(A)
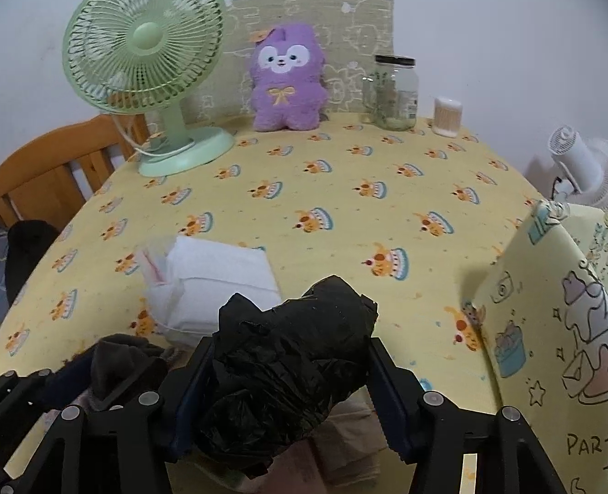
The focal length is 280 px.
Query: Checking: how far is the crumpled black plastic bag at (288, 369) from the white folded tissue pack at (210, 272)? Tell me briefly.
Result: Roughly 8.5 centimeters in a straight line.
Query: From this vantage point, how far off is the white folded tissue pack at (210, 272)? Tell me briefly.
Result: 15.6 centimeters from the camera.
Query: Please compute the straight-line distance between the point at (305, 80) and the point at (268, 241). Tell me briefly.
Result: 33.8 centimeters
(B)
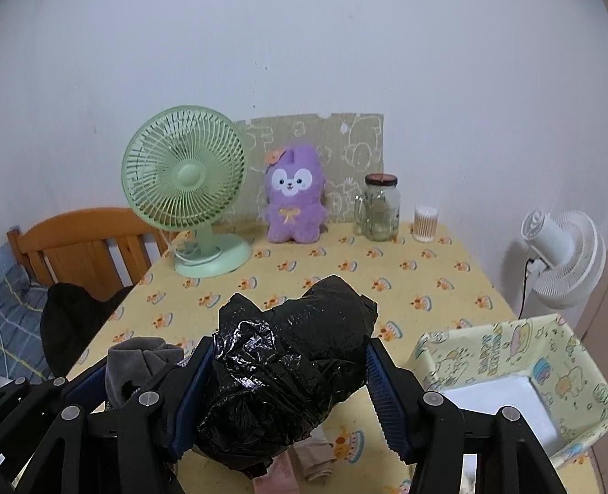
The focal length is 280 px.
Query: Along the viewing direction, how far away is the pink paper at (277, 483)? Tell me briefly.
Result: 18.4 centimeters or so.
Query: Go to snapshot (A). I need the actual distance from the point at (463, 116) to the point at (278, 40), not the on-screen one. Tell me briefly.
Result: 43.7 centimeters
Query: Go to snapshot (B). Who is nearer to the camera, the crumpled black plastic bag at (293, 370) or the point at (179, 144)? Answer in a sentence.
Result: I'd say the crumpled black plastic bag at (293, 370).
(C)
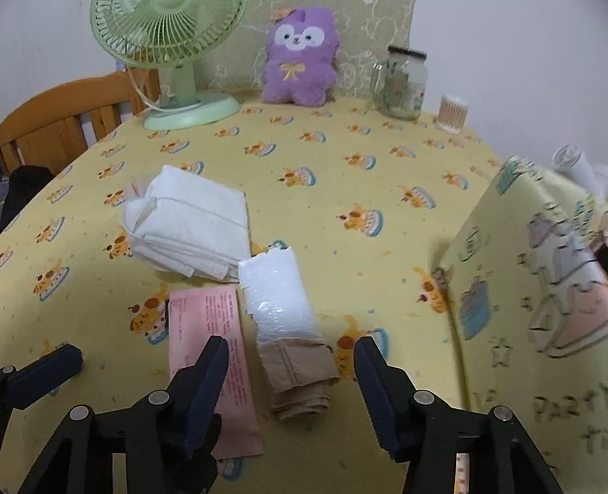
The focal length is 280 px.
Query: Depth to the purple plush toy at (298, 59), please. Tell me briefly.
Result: Roughly 41.8 centimeters from the viewpoint.
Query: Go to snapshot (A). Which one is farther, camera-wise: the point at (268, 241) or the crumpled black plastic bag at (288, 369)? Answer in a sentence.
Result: I'd go with the point at (268, 241).
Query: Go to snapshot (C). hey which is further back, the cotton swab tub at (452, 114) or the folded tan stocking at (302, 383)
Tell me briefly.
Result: The cotton swab tub.
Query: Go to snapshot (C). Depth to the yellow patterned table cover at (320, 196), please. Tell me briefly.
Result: Maybe 24.5 centimeters.
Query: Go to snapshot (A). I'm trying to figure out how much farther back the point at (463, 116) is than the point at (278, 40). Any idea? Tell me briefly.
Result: 11.9 centimeters.
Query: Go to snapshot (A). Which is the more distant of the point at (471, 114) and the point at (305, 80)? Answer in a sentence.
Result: That's the point at (471, 114).
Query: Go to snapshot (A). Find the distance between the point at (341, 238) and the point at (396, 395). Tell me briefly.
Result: Approximately 17.4 centimeters.
